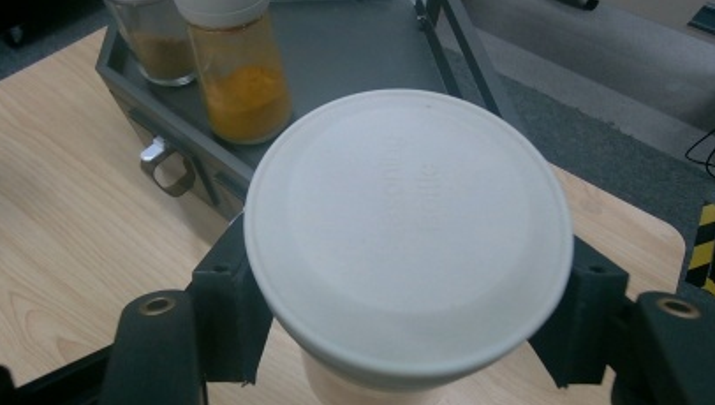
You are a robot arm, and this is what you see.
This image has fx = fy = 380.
what's the real distance the spot at pixel (x=324, y=34) to the tray at (x=353, y=46)
1.2in.
the depth at the spot at pixel (x=402, y=71)?
13.4in.
depth from camera for the spot at pixel (x=707, y=263)
41.6in.
Quick one: the tray at (x=353, y=46) or the spot at pixel (x=113, y=74), which is farther out from the camera?
The tray at (x=353, y=46).
I wonder if the spot at pixel (x=342, y=11) is further away from the camera than the spot at pixel (x=564, y=395). Answer yes or no.
Yes.
What's the camera's distance to the spot at pixel (x=414, y=25)?
14.9in.
Estimate the distance from the camera to the spot at pixel (x=324, y=34).
14.3in.
